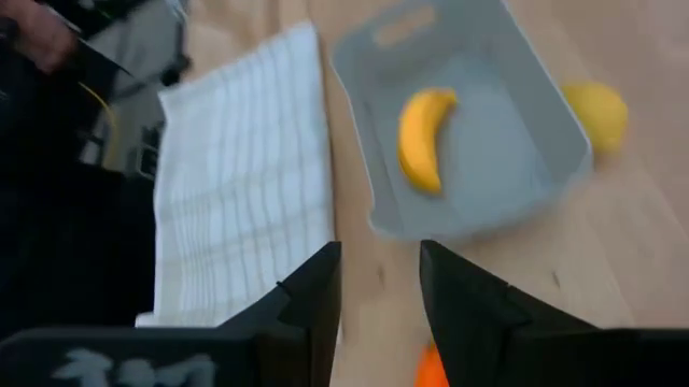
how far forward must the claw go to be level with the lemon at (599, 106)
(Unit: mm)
The lemon at (599, 106) is 145 millimeters ahead.

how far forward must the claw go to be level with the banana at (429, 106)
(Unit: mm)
The banana at (429, 106) is 212 millimeters ahead.

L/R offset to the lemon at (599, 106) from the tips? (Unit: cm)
Looks like 16.0 centimeters to the right.

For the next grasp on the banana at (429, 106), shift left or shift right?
Confirmed: right.

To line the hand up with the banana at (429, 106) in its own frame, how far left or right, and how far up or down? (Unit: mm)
It's 60 millimeters to the right and 22 millimeters up.

